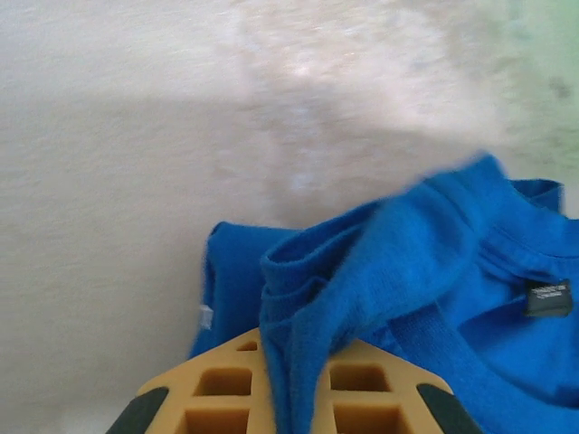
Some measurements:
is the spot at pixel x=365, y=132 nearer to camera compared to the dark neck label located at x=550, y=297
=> no
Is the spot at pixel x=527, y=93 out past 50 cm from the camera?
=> no
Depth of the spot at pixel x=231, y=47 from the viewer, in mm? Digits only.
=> 133
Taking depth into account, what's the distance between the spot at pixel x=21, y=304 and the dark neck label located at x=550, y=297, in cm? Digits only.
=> 16.5
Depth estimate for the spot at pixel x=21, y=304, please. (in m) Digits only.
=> 0.093
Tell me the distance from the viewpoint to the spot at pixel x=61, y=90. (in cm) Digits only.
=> 10.2
